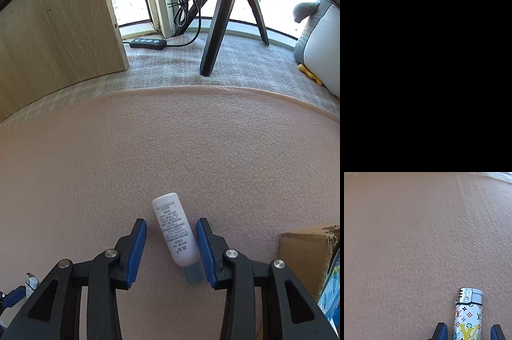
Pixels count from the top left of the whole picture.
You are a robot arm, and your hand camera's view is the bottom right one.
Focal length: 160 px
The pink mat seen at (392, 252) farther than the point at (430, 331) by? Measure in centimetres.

4.3 cm

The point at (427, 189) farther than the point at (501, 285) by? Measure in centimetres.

8.9 cm

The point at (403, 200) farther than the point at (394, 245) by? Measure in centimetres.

4.7 cm

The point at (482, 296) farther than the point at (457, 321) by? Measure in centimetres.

2.2 cm

